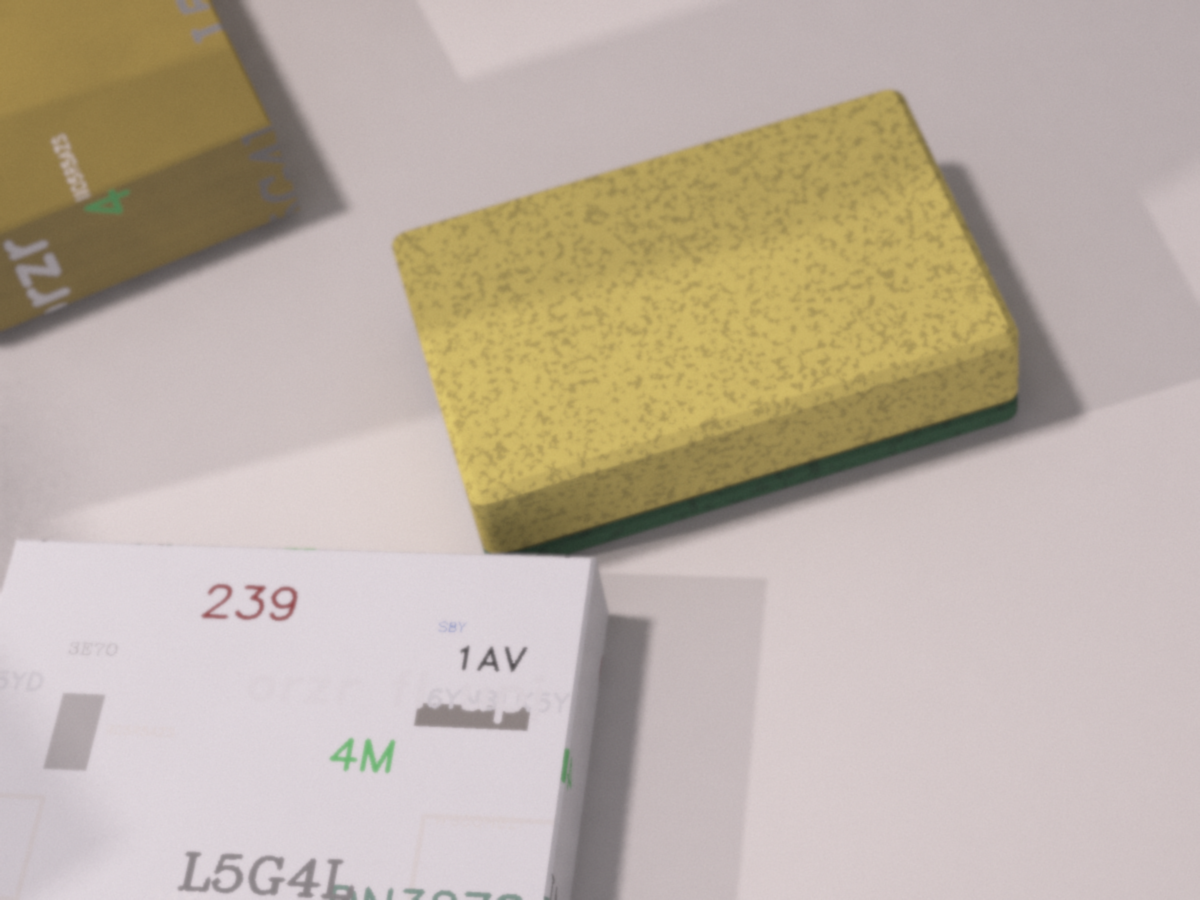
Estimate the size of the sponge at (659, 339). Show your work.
True size ≈ 10.9 cm
Opposite edges: (440, 406), (976, 244)
Apparent size = √((976 - 440)² + (406 - 244)²) = 560 px
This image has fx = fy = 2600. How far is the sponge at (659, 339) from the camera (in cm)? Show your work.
Distance from the camera = focal length · true size / apparent size = 2600 · 10.9 / 560 = 50.6 cm
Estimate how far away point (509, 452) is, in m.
0.492
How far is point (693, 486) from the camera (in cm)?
50.2
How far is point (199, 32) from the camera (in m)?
0.562
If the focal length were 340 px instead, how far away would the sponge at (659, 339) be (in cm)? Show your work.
Distance from the camera = focal length · true size / apparent size = 340 · 10.9 / 560 = 6.6 cm
